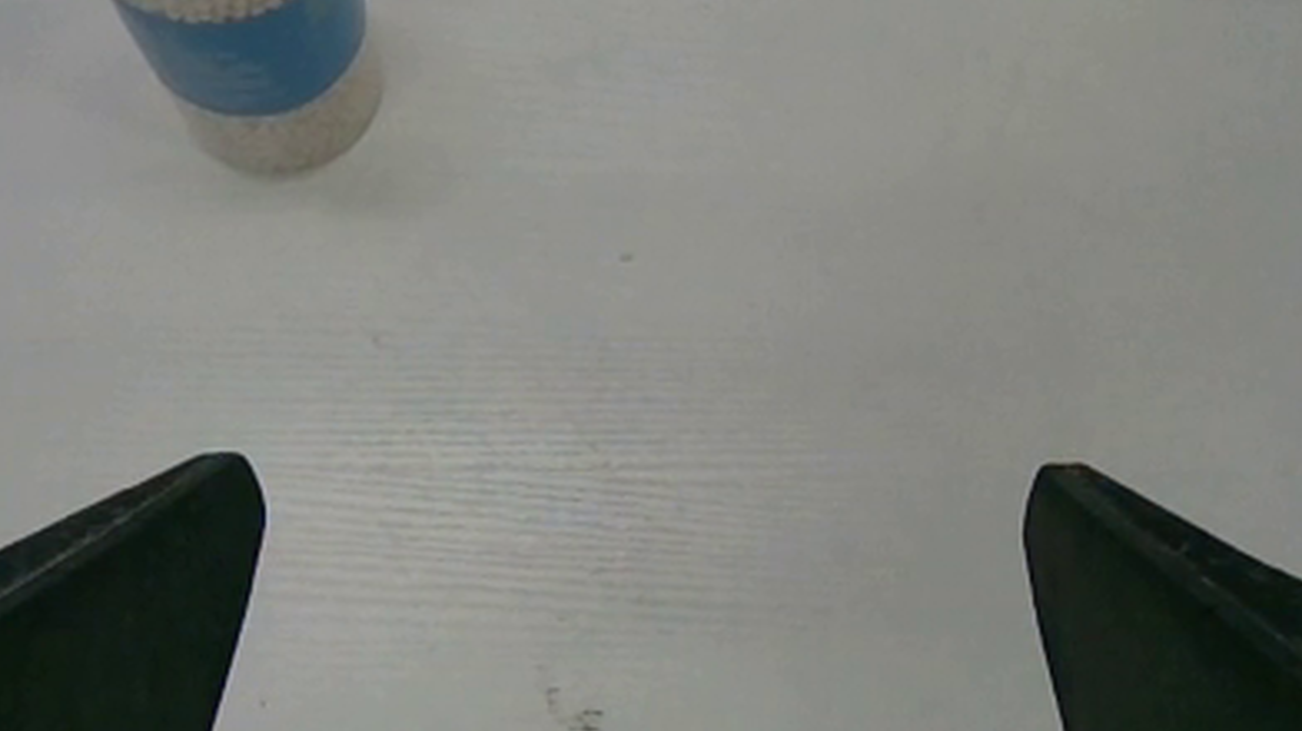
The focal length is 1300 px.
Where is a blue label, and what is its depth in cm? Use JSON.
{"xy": [264, 64], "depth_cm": 31.0}
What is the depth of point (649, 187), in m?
0.39
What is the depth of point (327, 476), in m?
0.35
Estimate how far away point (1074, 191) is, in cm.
40.0
